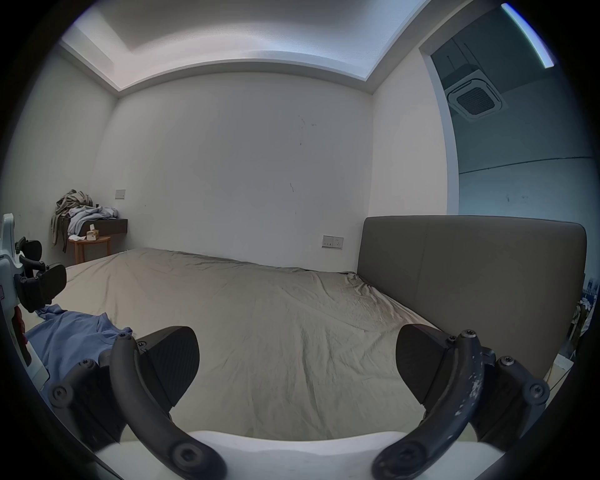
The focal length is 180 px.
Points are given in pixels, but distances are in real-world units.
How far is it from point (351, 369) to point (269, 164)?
1.418 metres

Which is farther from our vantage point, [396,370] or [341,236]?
[341,236]

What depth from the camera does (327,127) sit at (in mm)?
1360

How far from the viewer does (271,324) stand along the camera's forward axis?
601mm

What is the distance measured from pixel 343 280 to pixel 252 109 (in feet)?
5.412

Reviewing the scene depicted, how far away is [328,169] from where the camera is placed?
4.596 feet

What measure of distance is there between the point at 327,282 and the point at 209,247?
97.7cm

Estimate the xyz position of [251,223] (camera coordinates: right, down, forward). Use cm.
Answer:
(-38.6, -13.6, 137.5)

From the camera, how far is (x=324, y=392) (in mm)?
315

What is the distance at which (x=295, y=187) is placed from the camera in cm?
138.6

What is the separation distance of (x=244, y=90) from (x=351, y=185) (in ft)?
4.476

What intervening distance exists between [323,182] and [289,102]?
0.832 m

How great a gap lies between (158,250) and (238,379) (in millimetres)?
1488

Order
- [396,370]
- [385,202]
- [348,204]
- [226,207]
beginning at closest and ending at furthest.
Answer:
[396,370] < [385,202] < [226,207] < [348,204]

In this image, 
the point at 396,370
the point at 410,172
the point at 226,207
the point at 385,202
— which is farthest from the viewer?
the point at 226,207

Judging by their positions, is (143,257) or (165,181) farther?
(165,181)

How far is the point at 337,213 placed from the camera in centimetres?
144.6

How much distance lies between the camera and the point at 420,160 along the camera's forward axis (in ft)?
2.735

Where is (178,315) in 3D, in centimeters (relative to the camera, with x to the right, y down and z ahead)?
(-44.0, 27.1, 50.6)

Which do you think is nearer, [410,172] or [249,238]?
[410,172]

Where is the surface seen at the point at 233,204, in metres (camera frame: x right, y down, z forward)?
(-0.534, -0.288, 1.342)

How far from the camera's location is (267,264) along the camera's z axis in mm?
1422

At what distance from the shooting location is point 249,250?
1.393m
